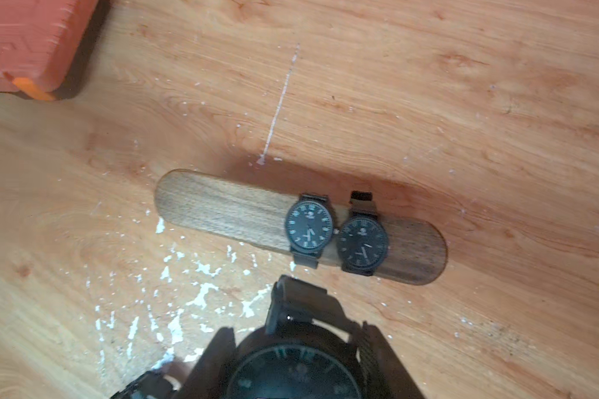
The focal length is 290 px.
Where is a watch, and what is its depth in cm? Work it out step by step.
Position in the image: (361, 238)
Edges: (340, 228), (388, 238)
Span in the image = √((388 − 340)² + (238 − 228)²) = 49 px
Actual span ≈ 3.7 cm
Distance from the camera = focal length × actual span / span in the image = 290 × 3.7 / 49 = 21.9 cm
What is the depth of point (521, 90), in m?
0.347
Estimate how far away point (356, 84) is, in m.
0.377
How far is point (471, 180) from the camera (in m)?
0.319
